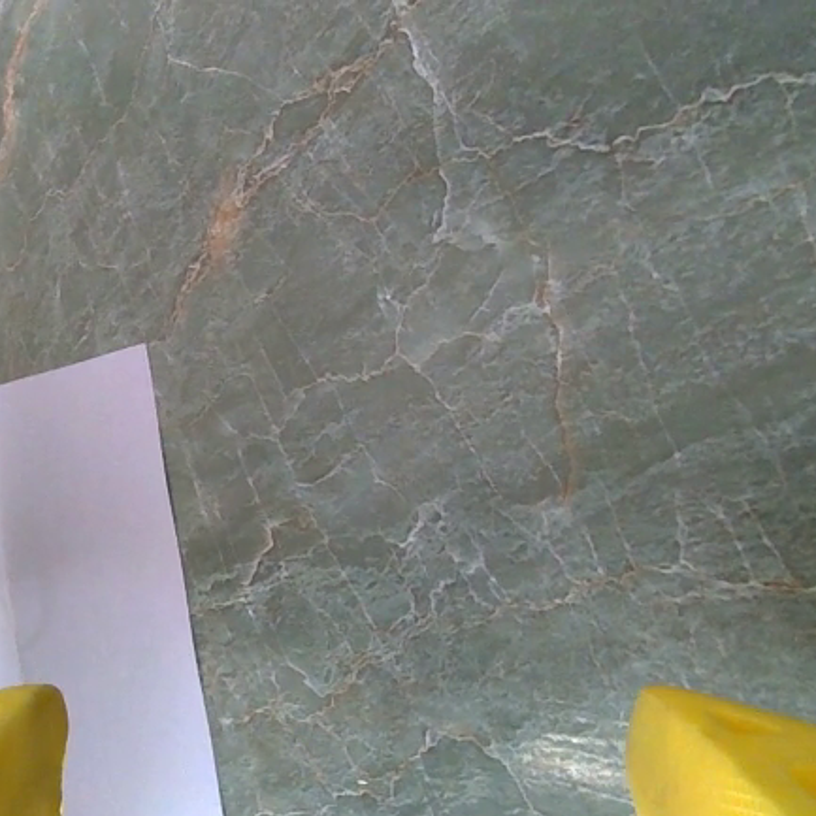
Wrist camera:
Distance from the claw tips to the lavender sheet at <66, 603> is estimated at 186 millimetres.
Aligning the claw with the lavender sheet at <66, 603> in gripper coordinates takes 96 millimetres left and 86 millimetres down.
